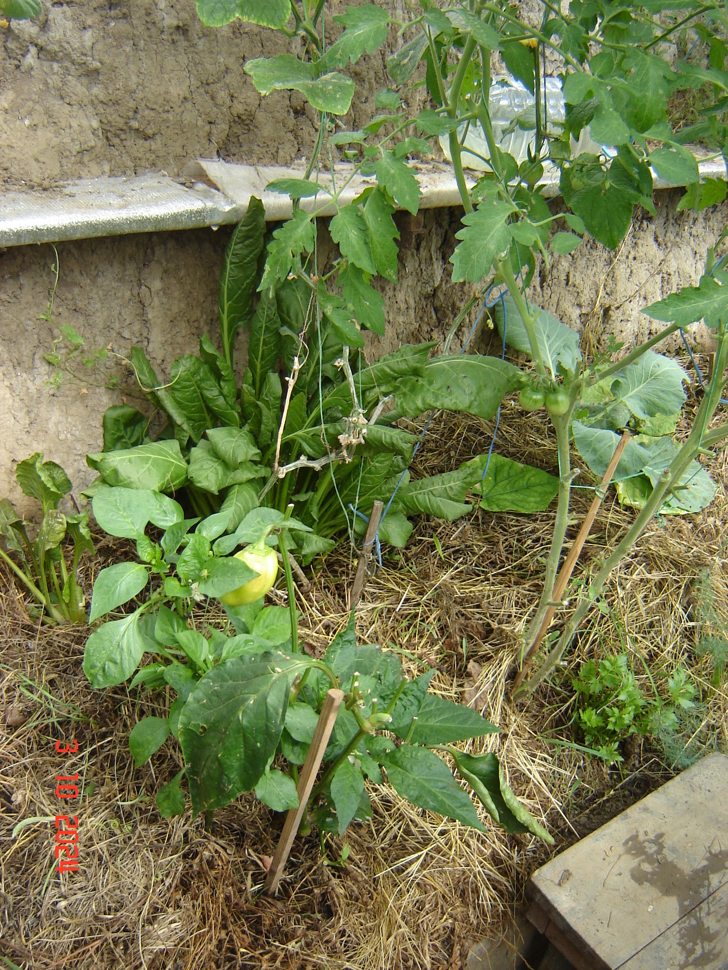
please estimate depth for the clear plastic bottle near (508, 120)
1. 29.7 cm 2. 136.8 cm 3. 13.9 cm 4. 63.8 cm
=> 2
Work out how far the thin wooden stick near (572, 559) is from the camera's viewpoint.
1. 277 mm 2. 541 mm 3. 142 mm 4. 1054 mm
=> 4
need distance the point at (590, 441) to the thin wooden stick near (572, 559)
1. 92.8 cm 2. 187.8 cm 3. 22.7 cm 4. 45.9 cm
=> 3
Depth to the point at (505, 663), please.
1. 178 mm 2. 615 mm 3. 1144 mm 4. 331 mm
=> 3
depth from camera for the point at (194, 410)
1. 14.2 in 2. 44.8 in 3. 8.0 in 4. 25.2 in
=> 2
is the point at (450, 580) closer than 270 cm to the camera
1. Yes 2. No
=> 1
